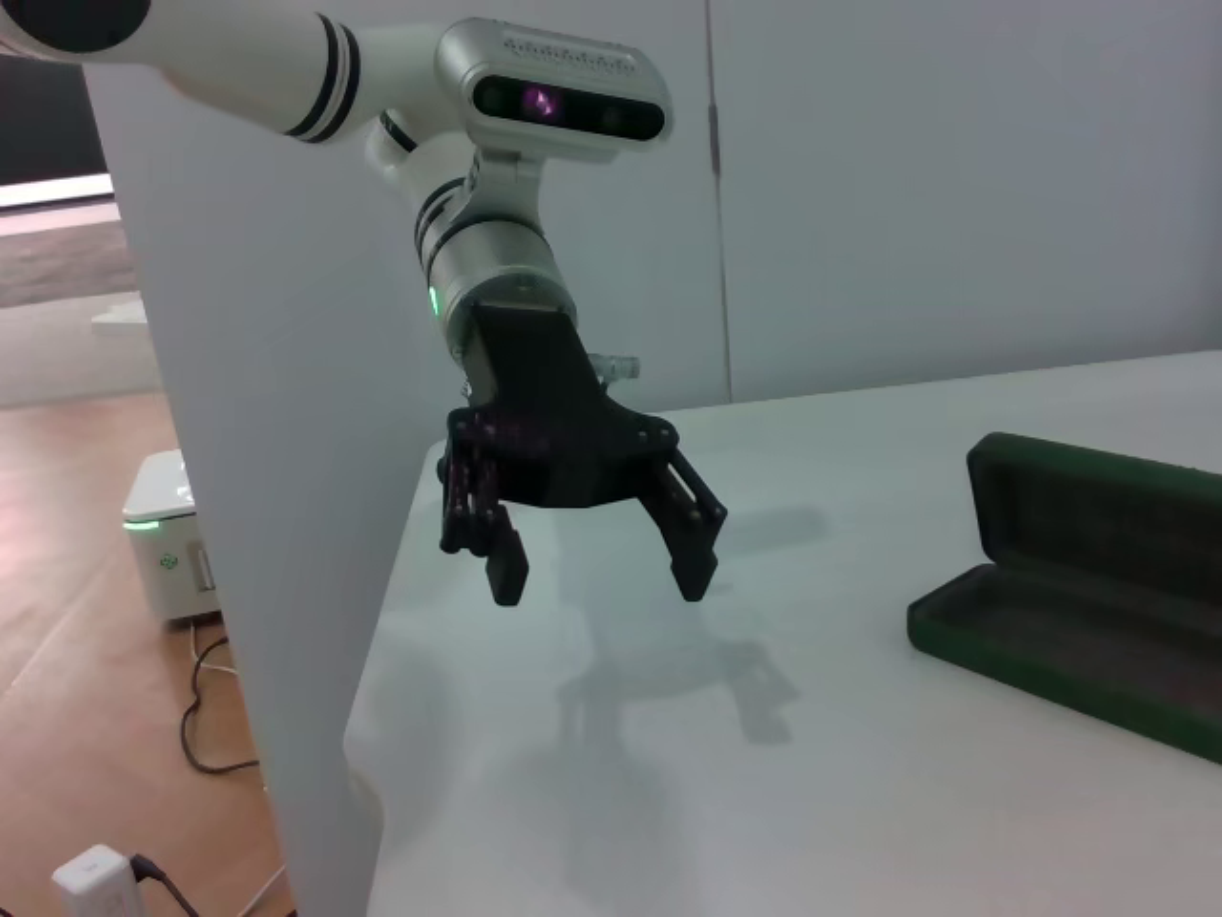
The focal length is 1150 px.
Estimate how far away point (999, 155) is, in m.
0.78
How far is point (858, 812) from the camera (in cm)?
40.6
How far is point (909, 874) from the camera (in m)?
0.38
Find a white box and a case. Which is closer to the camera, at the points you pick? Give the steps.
White box: at (174, 554), depth ≈ 211.0 cm
Case: at (1098, 575), depth ≈ 50.8 cm
Compare the depths: 50.8 < 211.0
Closer: case
